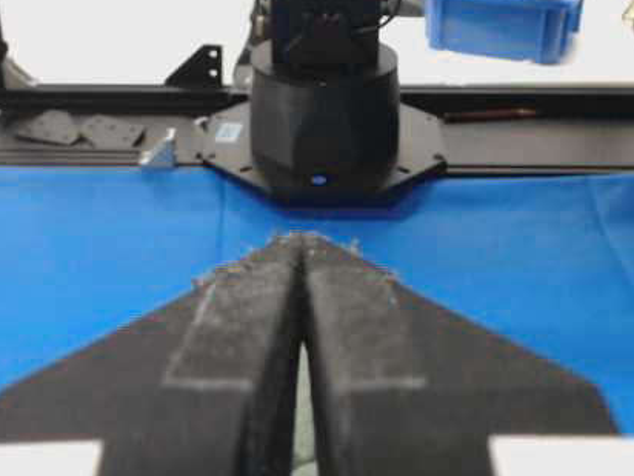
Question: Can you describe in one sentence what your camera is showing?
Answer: My dark gripper fingers point over a blue cloth towards a black robot base mounted on a metal rail, with a blue plastic bin behind it.

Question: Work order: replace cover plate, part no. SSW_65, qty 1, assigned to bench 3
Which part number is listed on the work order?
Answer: SSW_65

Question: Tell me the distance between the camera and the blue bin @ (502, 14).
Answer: 134.8 cm

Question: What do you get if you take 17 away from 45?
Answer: 28

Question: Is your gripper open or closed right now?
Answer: Closed, or nearly so

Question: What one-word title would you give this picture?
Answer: Workbench

